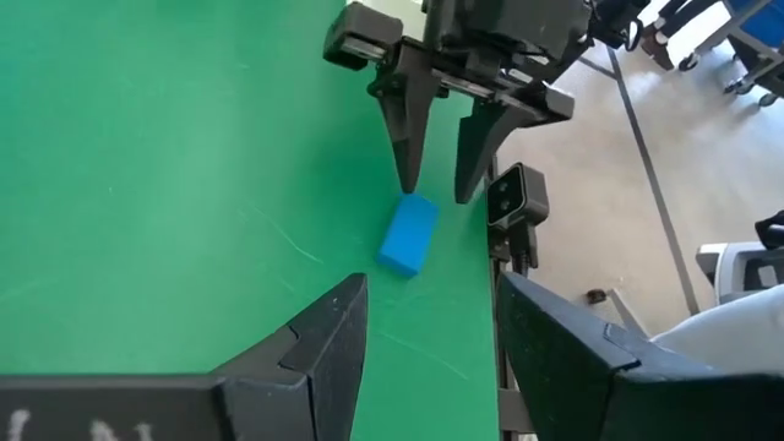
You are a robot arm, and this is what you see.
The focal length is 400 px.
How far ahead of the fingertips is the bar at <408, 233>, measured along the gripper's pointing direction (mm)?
163 millimeters more.
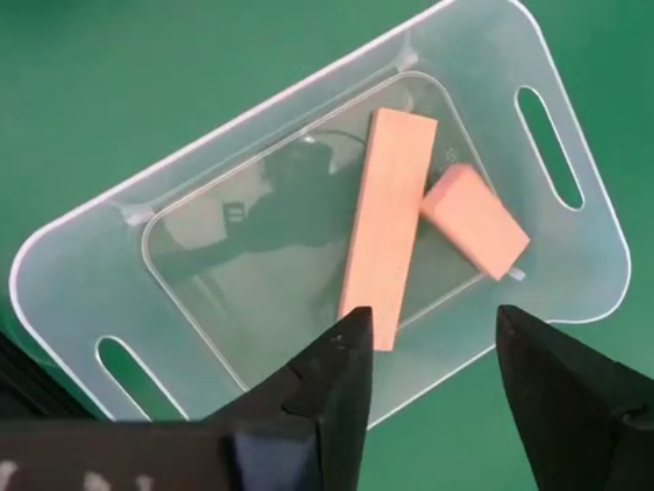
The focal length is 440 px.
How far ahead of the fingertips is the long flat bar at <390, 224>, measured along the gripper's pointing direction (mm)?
110 millimeters more.
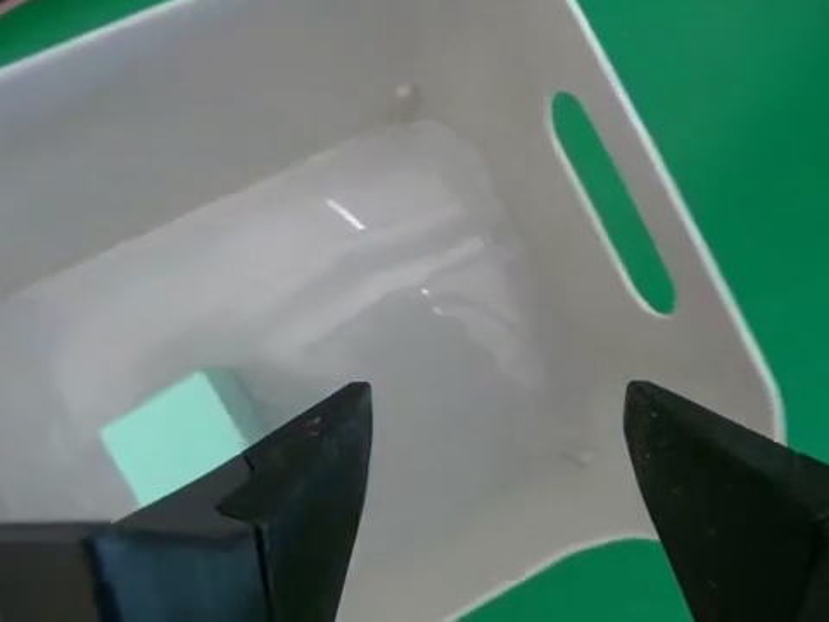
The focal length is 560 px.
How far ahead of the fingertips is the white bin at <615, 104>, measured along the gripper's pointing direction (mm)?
24 millimeters more.
